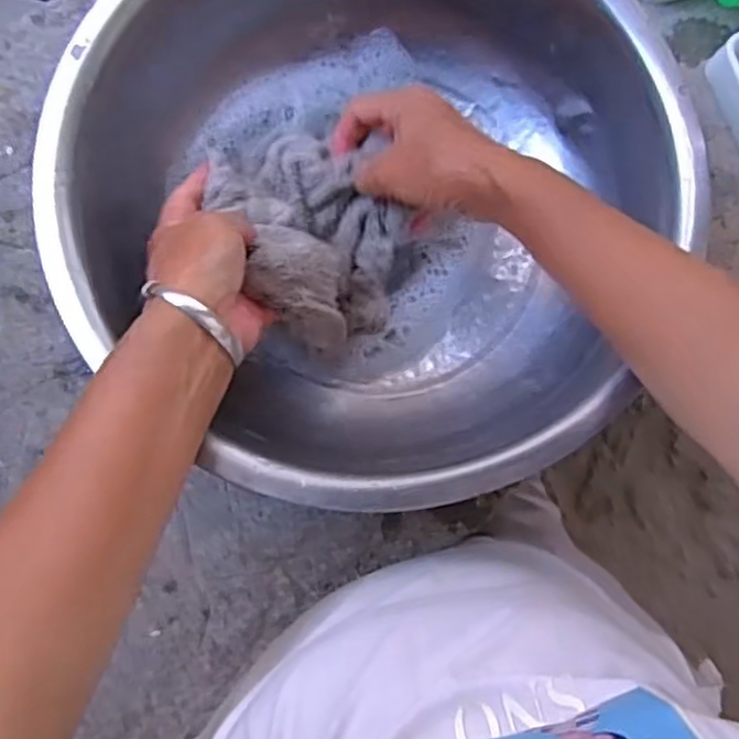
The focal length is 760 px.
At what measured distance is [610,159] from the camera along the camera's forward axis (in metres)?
0.474

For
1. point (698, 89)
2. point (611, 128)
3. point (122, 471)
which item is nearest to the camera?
point (122, 471)

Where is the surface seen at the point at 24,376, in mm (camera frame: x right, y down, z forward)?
(-222, 3, 508)

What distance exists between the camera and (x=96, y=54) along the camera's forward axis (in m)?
0.419

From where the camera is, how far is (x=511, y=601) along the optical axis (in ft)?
1.072

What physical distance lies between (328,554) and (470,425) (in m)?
0.123

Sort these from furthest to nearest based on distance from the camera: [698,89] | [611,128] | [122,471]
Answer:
[698,89] → [611,128] → [122,471]

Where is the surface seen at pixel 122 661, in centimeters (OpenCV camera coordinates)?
(-14.9, 17.6, 48.8)

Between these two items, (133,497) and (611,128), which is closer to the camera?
(133,497)

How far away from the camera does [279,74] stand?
0.513 metres

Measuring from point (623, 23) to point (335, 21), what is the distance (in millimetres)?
197

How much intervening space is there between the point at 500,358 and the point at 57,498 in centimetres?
28.1

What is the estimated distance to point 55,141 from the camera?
0.412 meters

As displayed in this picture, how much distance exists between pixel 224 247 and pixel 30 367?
0.671ft

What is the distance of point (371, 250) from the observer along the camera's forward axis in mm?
481

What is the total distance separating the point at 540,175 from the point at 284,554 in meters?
0.280

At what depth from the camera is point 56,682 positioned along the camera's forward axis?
308 millimetres

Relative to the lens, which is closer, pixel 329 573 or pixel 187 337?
pixel 187 337

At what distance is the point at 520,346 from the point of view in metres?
0.496

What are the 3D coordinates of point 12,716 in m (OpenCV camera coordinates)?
(-0.128, 0.124, 0.292)

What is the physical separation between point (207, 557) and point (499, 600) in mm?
230

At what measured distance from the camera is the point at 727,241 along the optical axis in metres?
0.511
